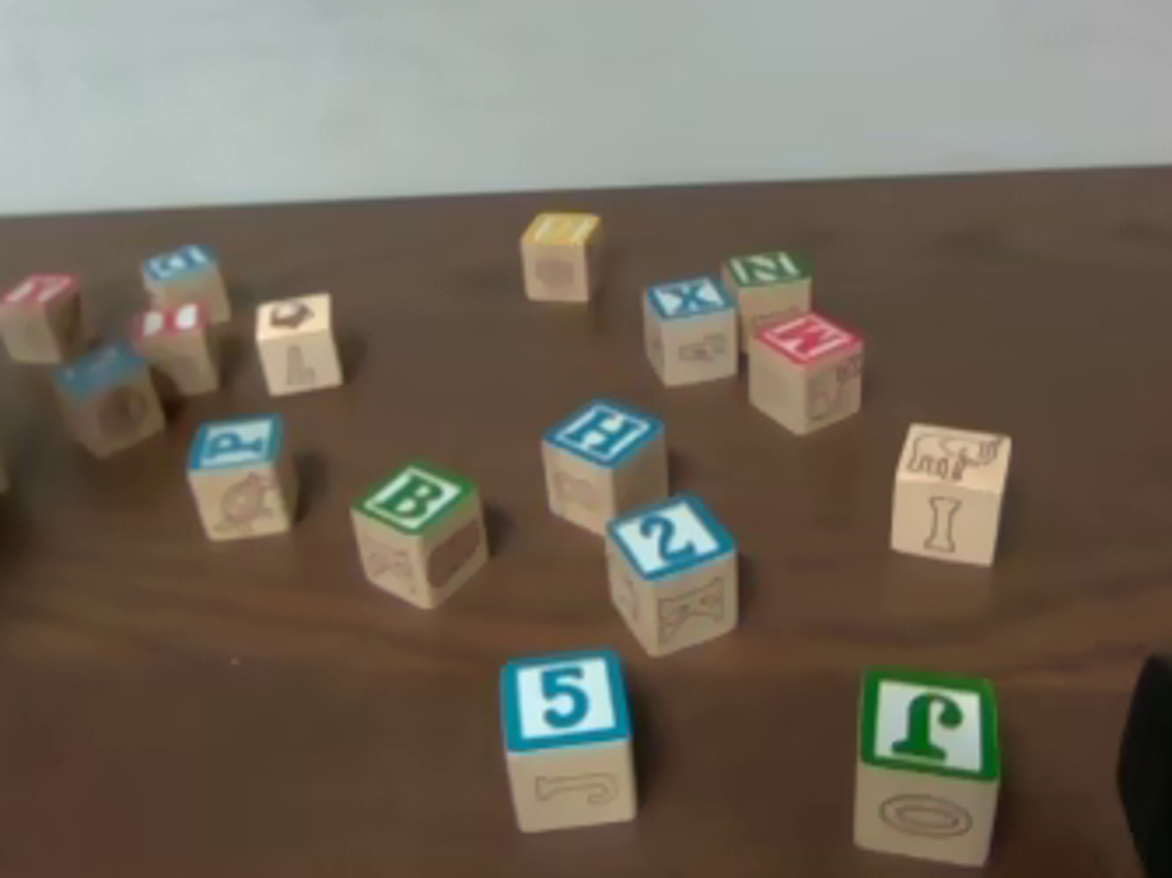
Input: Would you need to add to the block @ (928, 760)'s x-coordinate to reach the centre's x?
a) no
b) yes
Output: a)
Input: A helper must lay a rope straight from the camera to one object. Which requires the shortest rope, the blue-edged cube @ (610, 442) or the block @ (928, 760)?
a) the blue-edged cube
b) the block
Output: b)
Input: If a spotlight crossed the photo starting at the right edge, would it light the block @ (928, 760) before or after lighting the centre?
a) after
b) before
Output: b)
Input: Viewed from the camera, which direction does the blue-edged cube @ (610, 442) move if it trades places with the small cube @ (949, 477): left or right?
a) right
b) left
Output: a)
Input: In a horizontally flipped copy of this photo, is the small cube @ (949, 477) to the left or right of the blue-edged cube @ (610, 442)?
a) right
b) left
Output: b)
